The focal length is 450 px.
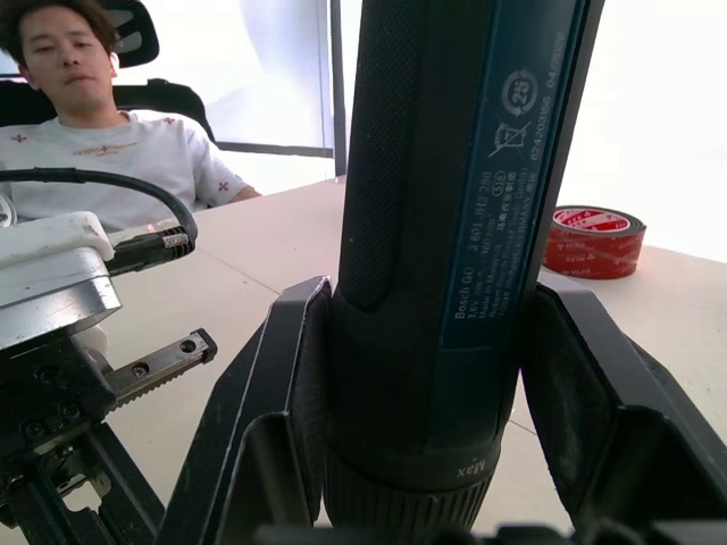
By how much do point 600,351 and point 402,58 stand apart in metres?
0.050

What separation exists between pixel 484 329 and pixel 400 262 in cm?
1.8

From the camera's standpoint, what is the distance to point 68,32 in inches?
34.18

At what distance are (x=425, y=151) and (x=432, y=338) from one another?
2.9 centimetres

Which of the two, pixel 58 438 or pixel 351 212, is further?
pixel 58 438

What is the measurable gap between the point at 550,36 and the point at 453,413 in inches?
2.35

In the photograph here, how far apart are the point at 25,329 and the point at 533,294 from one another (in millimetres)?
123

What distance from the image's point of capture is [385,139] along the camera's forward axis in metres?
0.065

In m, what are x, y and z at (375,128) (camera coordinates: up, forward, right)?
(0.021, 0.066, 0.002)

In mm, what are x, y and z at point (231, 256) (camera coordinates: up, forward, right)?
(16, 532, -158)

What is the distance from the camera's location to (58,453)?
0.422ft

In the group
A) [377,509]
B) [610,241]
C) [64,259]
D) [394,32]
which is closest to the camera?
[394,32]

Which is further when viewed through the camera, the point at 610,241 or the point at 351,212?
the point at 610,241

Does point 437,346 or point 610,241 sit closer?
point 437,346

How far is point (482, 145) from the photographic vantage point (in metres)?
0.060

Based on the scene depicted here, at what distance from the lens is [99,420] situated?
13.3 centimetres

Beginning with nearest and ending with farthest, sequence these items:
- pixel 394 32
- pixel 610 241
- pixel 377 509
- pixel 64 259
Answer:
pixel 394 32, pixel 377 509, pixel 64 259, pixel 610 241

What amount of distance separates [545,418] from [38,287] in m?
0.124

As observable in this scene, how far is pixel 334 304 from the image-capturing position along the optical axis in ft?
0.268

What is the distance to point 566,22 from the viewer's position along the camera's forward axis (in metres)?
0.059

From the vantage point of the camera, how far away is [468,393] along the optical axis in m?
0.075

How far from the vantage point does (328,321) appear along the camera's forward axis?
8.5cm

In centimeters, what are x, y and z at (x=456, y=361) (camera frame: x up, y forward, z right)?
(-1.5, 7.2, 1.6)
